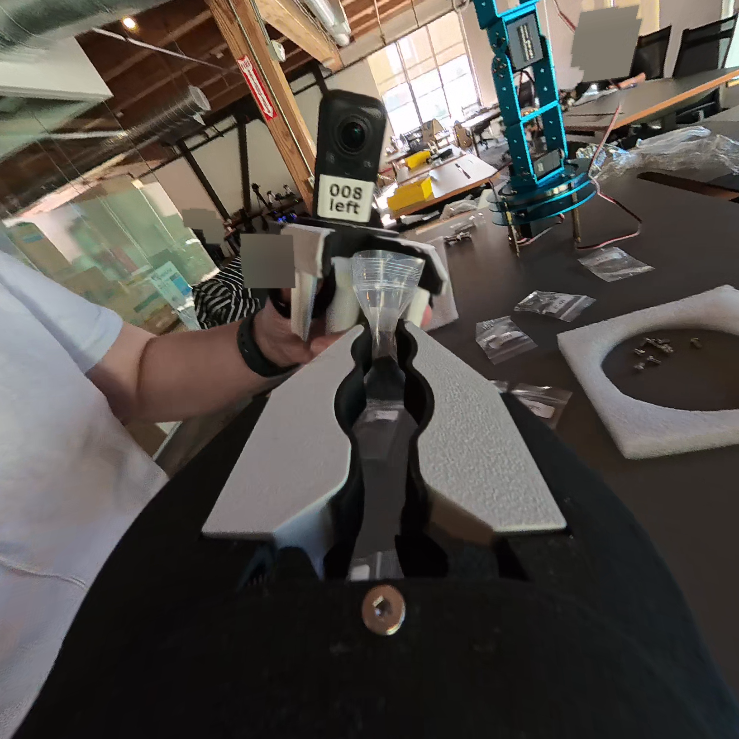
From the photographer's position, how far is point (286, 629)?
0.165 feet

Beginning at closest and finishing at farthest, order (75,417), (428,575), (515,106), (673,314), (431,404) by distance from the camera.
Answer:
(431,404)
(428,575)
(673,314)
(75,417)
(515,106)

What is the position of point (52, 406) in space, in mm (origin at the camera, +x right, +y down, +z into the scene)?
(-236, 26, 290)

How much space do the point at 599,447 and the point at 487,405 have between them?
6.30 inches

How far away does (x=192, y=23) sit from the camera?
4340 millimetres

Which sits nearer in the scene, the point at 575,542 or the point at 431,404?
the point at 575,542

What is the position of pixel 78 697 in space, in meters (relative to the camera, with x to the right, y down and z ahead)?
(-0.036, 0.041, 0.050)

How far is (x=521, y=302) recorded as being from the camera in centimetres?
35.5

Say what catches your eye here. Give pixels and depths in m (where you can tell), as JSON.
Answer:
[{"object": "dark table", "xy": [660, 533]}, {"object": "white foam tray", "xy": [614, 420], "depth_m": 0.202}, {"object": "small clear plastic bag", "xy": [388, 272]}]

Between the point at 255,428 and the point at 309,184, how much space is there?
3785 millimetres

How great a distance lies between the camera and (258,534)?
66 mm

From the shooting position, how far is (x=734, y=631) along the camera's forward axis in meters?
0.129

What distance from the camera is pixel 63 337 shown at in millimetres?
349

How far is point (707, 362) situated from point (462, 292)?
0.253 m

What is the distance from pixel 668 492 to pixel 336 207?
0.875ft

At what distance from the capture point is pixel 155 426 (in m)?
2.832

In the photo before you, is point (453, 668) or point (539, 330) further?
point (539, 330)

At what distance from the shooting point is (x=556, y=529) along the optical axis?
0.064m
